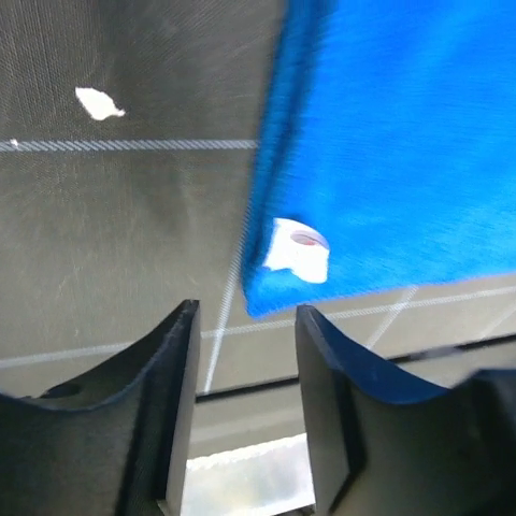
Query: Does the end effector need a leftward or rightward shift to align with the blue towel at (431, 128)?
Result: Right
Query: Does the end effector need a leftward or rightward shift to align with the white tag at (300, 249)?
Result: Right
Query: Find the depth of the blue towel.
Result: 134 mm
